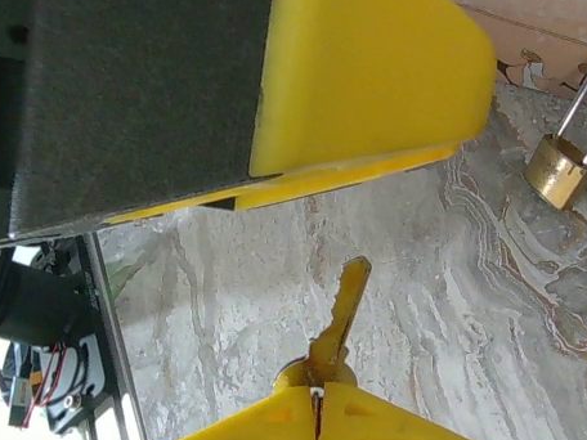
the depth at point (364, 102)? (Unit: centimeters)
6.7
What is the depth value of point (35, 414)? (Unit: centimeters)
43.2
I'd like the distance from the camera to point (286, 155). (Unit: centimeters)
6.2
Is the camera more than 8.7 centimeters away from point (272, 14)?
No.
